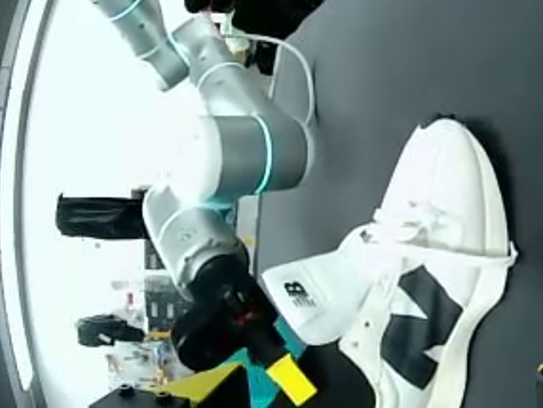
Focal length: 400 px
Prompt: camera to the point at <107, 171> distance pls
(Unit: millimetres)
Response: The depth is 3164 mm.

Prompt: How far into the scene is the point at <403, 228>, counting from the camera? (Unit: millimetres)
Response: It's about 263 mm away.

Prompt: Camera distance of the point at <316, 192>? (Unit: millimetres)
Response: Looks like 682 mm.

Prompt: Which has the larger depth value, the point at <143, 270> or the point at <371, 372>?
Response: The point at <143, 270> sits farther back.

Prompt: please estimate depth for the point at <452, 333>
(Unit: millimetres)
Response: Maybe 267 mm.

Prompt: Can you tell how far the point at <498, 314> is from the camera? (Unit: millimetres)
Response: I'd say 260 mm.

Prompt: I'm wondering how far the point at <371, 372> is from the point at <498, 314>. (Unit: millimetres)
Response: Best guess: 108 mm.

